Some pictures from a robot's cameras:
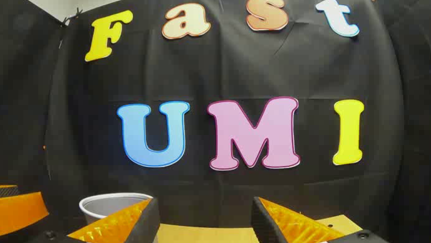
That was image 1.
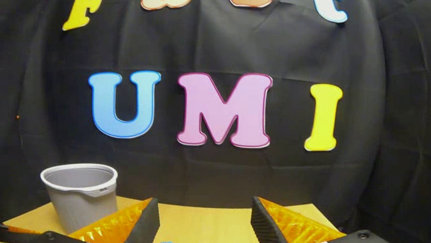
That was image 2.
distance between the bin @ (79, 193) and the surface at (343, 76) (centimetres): 107.2
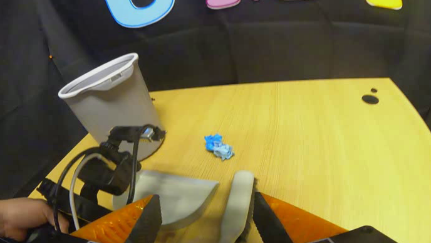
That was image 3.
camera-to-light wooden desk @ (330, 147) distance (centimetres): 40.1
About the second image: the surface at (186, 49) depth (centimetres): 78.9
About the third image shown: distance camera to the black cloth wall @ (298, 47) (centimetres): 60.0
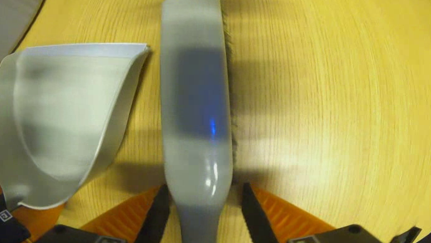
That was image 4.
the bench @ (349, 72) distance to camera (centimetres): 14.6
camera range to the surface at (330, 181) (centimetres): 14.9
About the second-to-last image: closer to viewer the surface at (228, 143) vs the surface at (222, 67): surface at (228, 143)
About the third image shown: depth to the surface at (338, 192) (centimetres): 30.4
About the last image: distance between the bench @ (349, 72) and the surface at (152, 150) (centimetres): 18.6
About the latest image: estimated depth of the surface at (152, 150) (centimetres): 15.4
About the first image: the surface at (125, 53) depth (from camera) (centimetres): 93.1
